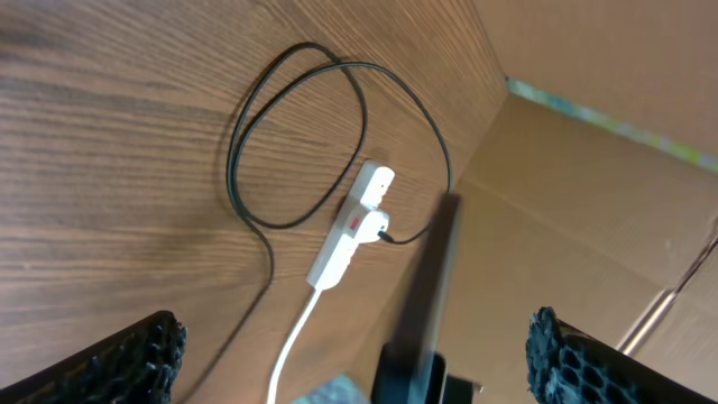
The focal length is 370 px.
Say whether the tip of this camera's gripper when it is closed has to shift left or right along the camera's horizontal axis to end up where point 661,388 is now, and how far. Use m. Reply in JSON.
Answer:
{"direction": "right", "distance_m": 0.050}

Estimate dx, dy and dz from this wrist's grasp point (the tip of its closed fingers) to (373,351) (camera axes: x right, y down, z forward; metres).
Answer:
(0.034, 0.345, 0.830)

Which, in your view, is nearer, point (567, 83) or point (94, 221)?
point (94, 221)

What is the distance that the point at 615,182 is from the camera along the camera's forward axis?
678mm

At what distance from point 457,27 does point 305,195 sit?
321 millimetres

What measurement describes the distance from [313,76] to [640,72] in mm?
425

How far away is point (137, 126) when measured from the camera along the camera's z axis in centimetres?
25.8

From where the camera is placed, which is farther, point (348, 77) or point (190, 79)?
point (348, 77)

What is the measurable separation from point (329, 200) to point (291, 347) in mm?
299

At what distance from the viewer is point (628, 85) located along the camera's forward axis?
51.7 centimetres

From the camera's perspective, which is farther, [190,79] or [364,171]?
[364,171]

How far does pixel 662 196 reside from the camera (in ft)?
2.10

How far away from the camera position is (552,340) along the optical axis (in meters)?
0.09

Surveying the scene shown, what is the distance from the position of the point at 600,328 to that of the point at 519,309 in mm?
143

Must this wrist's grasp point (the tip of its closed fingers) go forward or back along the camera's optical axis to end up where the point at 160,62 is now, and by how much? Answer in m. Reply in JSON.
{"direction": "forward", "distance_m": 0.153}

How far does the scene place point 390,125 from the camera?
51.3 cm

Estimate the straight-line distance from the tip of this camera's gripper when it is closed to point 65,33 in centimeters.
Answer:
23.7

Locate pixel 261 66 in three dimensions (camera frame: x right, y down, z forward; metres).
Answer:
(-0.084, -0.116, 0.310)

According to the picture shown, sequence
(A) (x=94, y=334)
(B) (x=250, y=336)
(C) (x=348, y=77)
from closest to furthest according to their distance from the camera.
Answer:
(A) (x=94, y=334) → (C) (x=348, y=77) → (B) (x=250, y=336)

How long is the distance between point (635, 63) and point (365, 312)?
0.66 meters

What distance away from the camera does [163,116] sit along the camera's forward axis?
26.8 cm

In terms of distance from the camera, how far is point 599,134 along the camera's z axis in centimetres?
69.7

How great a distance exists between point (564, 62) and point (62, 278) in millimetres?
661

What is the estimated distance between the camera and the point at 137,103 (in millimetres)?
250

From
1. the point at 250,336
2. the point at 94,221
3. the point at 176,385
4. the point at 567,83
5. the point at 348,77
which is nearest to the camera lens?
the point at 94,221

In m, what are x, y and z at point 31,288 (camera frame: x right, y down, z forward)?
(-0.236, 0.062, 0.259)

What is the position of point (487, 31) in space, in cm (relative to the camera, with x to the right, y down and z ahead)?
(20.3, -27.3, 57.9)
